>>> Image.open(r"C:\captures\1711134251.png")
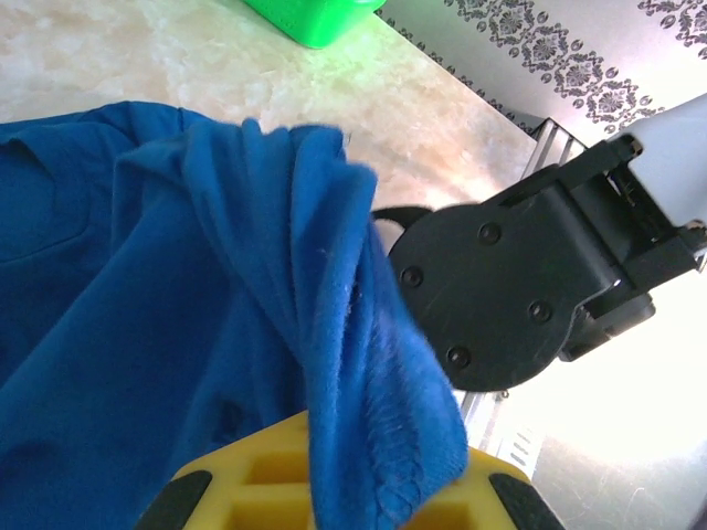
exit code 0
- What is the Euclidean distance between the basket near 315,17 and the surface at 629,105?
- 17.5 inches
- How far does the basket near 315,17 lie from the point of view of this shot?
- 18.6 inches
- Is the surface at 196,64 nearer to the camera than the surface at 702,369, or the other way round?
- the surface at 196,64
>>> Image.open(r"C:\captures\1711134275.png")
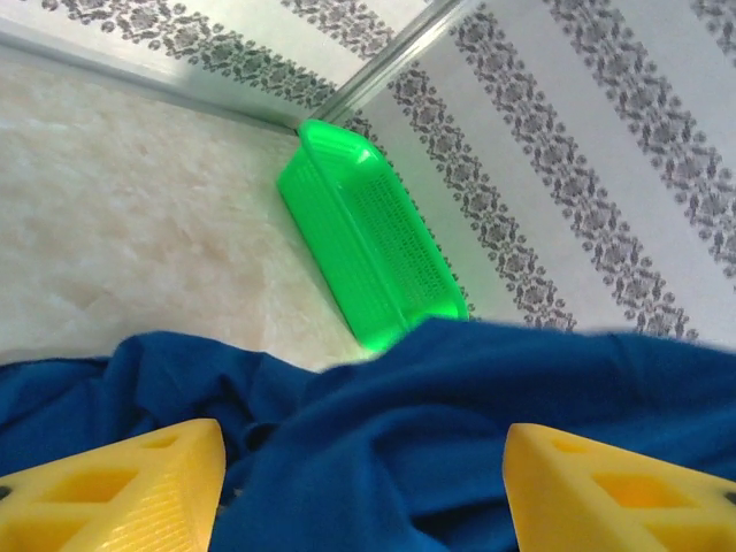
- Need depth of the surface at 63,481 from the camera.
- 2.7 inches
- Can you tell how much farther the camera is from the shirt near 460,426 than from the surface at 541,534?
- 4.3 inches
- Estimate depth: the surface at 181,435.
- 3.2 inches
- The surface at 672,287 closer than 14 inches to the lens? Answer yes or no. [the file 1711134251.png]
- no
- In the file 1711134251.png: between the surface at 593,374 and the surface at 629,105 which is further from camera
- the surface at 629,105
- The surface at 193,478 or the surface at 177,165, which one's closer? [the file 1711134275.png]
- the surface at 193,478
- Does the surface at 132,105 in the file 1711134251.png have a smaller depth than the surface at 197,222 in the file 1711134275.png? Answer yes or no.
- yes
